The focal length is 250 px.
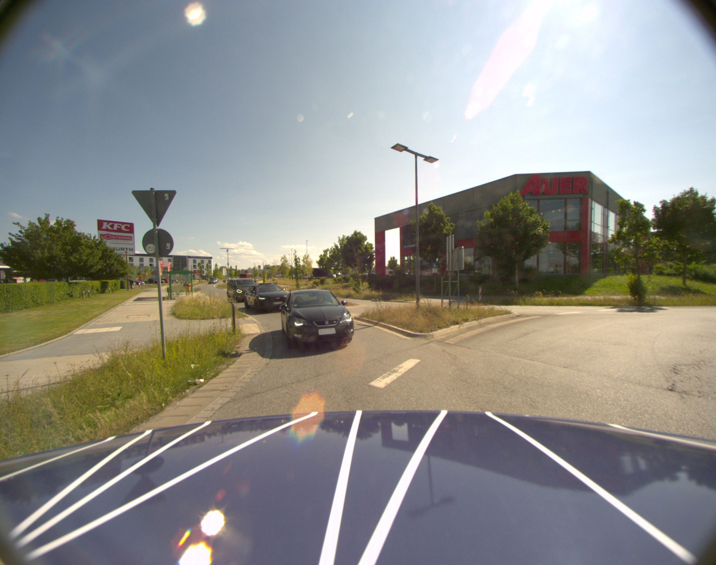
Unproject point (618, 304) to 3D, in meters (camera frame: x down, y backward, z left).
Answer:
(1.10, -14.18, -14.58)

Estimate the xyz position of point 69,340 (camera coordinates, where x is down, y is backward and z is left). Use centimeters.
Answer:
(176, -807, 930)

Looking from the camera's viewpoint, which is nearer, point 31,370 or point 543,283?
point 31,370

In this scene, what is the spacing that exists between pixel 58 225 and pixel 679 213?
49.4 meters

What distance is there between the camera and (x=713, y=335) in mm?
6764

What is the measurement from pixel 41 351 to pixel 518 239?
84.7ft

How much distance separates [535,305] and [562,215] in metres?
20.0

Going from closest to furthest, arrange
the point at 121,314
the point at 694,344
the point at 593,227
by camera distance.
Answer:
1. the point at 694,344
2. the point at 121,314
3. the point at 593,227

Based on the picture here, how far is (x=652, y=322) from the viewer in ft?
29.2

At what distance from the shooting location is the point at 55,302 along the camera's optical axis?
17102 millimetres

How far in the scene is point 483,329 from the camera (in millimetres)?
8384

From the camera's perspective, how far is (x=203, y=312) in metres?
12.8

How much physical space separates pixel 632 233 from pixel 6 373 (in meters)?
24.4

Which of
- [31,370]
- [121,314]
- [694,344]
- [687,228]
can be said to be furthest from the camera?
[687,228]

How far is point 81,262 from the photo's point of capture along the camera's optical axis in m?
19.8

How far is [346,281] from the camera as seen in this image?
153 feet

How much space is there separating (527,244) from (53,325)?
26895 mm

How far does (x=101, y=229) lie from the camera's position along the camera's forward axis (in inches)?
3031

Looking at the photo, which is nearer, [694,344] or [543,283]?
[694,344]

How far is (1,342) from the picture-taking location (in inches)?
291

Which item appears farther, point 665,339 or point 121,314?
point 121,314

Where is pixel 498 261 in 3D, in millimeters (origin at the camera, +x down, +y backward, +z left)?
(-2380, -25040, -13852)

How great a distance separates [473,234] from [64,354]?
108ft
